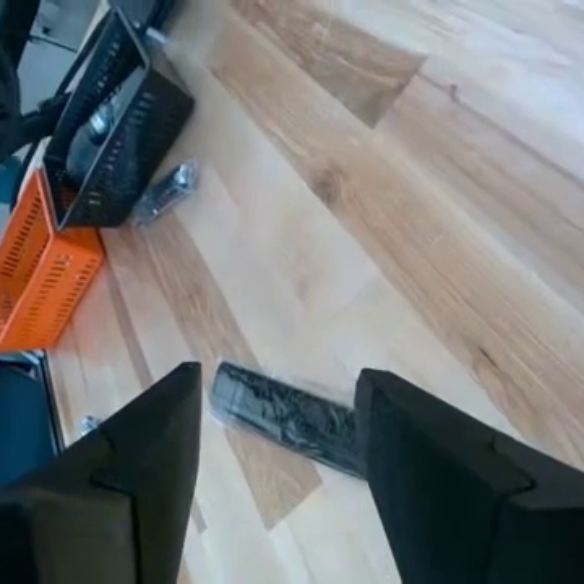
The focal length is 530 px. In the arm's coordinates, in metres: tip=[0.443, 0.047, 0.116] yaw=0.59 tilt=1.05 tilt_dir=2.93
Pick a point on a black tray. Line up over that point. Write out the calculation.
Black tray: at (114, 120)
Where the gripper would land: (536, 417)
Offset right in the image ≈ -0.256 m
Offset up in the image ≈ 0.245 m
Image right, in the arm's axes = (cos(yaw), sin(yaw)) = (cos(0.59), sin(0.59)) = (0.831, 0.556)
Image up, in the arm's axes = (-sin(yaw), cos(yaw)) = (-0.556, 0.831)
Move = offset right × image right + offset up × image up = -0.256 × (0.831, 0.556) + 0.245 × (-0.556, 0.831) = (-0.349, 0.061) m
Target = tip + move = (0.443, 0.047) + (-0.349, 0.061) = (0.094, 0.108) m
Length of the move = √((-0.349)² + 0.061²) = 0.354 m
Lined up already (within 0.02 m)? 0.354 ≥ 0.02, so no
